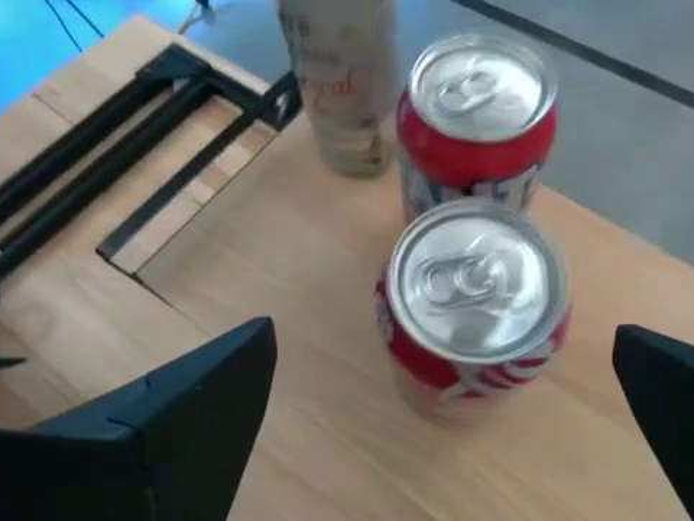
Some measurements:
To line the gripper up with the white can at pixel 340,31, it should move 2 inches left and 3 inches up.
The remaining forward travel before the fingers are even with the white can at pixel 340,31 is 5 inches.
